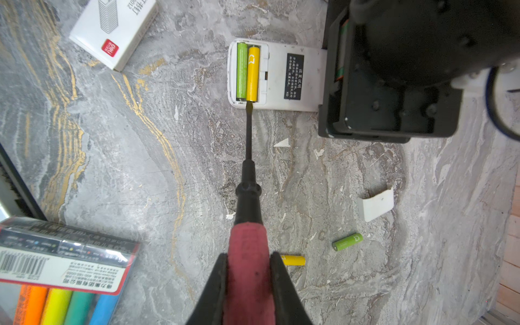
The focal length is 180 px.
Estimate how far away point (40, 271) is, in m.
0.141
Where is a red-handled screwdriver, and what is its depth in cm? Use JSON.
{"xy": [247, 253], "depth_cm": 8.0}
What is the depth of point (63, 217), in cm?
15.4
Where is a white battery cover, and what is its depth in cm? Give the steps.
Pixel: (375, 203)
Edge pixels: (358, 211), (394, 199)
Size in the image = sqrt((394 - 358)^2 + (211 - 199)^2) = 38 px
Actual size: about 5.5 cm
Depth = focal length * actual size / size in the image = 180 * 5.5 / 38 = 26.1 cm
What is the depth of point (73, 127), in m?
0.144
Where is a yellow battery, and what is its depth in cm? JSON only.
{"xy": [253, 74], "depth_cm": 15.6}
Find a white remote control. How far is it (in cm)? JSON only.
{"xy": [276, 76], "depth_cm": 16.4}
